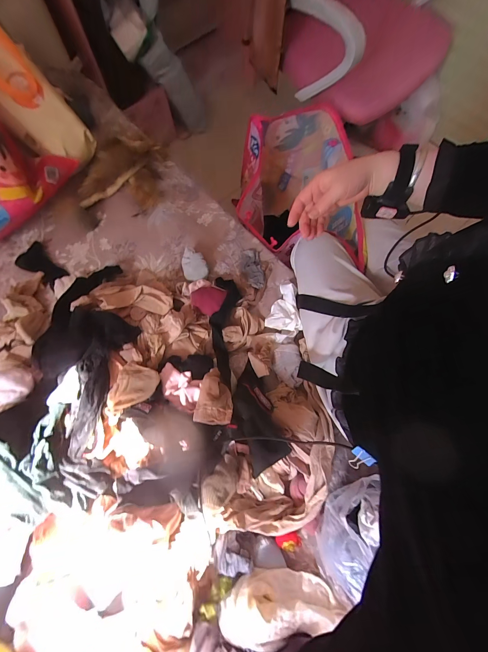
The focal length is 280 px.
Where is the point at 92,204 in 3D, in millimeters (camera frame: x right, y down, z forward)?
(-378, -304, 688)

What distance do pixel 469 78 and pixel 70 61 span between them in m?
1.39

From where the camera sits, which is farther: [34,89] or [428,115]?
[428,115]

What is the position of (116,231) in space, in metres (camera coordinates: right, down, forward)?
(-0.324, -0.239, 0.700)

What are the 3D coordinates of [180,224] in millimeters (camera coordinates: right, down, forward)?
(-164, -263, 713)

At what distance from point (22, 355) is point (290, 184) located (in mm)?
980

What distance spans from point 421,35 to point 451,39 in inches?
3.73

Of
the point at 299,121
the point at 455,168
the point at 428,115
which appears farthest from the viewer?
the point at 428,115

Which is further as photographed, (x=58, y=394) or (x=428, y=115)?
(x=428, y=115)

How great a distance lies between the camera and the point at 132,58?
1007 millimetres

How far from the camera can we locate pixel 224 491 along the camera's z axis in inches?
16.75

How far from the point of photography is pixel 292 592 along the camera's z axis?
1.471ft

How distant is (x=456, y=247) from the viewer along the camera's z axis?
25.3 cm

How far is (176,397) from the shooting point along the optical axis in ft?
1.62

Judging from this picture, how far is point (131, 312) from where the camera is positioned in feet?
1.84

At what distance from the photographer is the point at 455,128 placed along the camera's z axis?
3.739 ft

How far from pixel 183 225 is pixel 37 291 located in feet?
1.25

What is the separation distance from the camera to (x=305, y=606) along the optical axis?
44.7 cm

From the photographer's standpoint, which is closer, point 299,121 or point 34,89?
point 34,89

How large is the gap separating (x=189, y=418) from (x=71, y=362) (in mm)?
228

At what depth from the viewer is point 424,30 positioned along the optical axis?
910 millimetres

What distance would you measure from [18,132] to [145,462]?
2.545ft

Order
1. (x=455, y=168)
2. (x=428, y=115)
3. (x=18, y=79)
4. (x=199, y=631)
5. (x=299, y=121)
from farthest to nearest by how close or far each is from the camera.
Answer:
(x=428, y=115) > (x=299, y=121) > (x=18, y=79) > (x=199, y=631) > (x=455, y=168)
